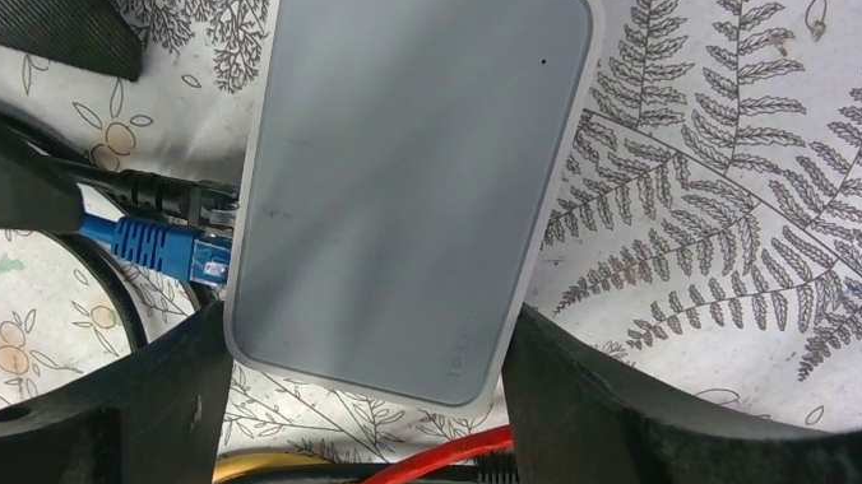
[request] In this wrist-cam shot, is the floral cloth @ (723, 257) right of the fingers?
[reply] yes
